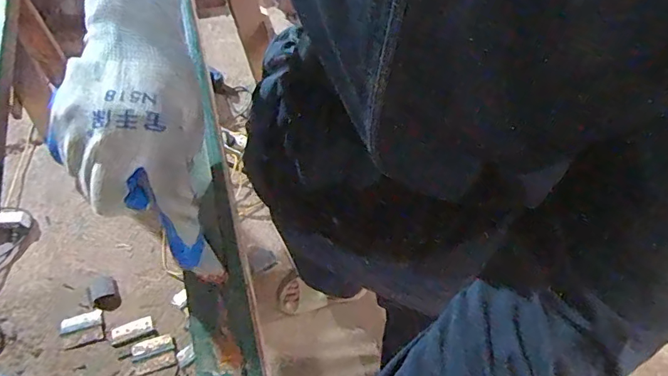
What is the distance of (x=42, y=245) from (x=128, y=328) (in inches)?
15.70

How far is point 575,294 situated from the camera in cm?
22.2

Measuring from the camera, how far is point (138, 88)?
10.32 inches

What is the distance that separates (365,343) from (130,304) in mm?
645

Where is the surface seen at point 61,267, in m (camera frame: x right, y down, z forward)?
(-0.776, 0.227, 1.299)

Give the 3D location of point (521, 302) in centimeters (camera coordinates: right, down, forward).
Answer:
(9.7, 5.9, 23.6)

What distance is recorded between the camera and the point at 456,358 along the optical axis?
238 mm

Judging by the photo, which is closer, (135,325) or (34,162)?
(135,325)

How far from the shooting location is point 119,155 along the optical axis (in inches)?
10.13

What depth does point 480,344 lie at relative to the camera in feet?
0.77

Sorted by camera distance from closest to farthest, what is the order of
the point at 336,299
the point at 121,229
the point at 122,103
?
the point at 122,103 < the point at 336,299 < the point at 121,229

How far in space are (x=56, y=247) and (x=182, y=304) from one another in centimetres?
44.4

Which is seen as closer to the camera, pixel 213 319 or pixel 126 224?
pixel 213 319

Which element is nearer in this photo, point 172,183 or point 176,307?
point 172,183

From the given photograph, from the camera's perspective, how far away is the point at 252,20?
4.304 ft

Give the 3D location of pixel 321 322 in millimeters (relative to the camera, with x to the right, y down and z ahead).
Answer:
(-35, 363, 1233)

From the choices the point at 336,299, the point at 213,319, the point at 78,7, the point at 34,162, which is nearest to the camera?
the point at 213,319

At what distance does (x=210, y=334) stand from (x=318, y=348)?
0.98 m

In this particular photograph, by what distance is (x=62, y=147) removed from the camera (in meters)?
0.27

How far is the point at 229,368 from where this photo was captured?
276mm

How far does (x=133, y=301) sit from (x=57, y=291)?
0.697 ft

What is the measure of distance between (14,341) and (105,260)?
0.29 meters

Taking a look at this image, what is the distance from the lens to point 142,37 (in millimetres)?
275
